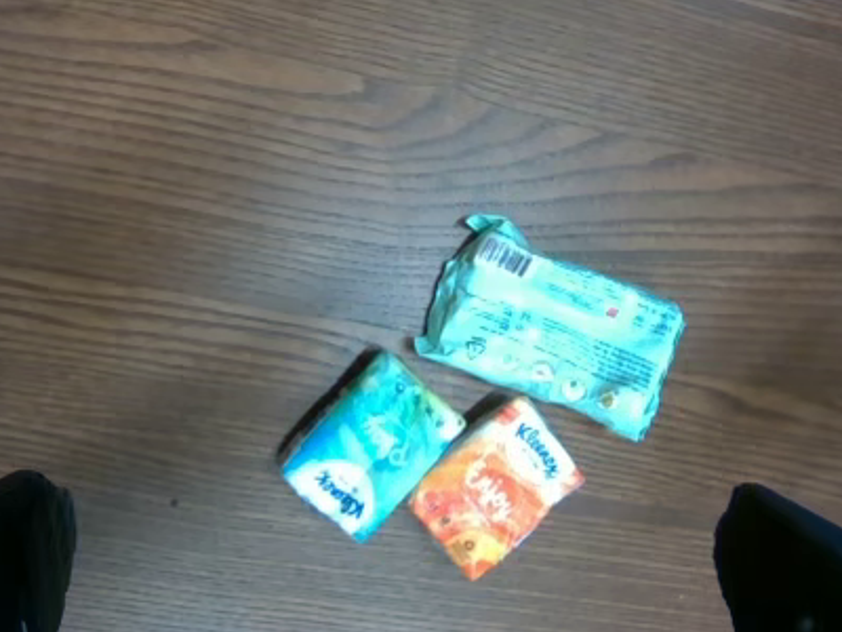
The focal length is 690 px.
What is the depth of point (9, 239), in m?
0.31
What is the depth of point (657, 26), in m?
0.37
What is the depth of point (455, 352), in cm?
32.5
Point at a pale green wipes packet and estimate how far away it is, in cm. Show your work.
Location: (542, 325)
Opposite edges: (442, 278), (667, 368)
Size in pixels = sqrt((667 - 442)**2 + (368 - 278)**2) = 242 px
True size ~ 11.8 cm
Distance = focal length * true size / size in pixels = 690 * 11.8 / 242 = 33.6 cm
